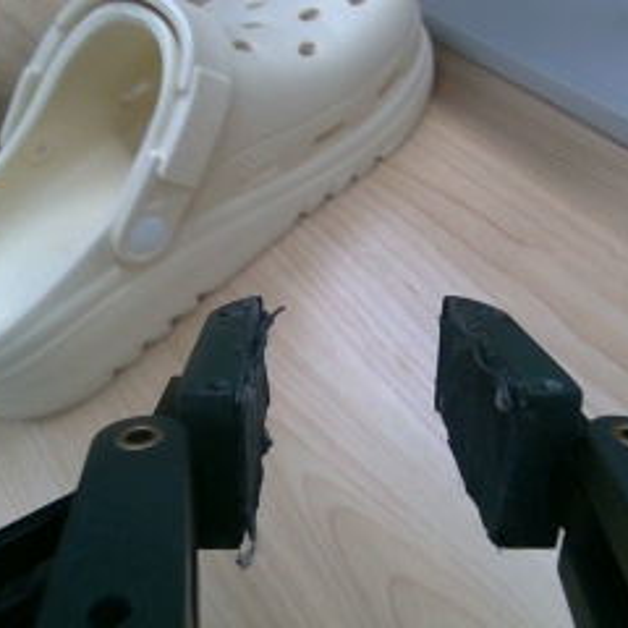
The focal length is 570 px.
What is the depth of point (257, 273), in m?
0.251
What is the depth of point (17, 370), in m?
0.203
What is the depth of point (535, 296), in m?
0.223
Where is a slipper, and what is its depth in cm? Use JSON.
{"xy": [205, 111], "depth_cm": 18.5}
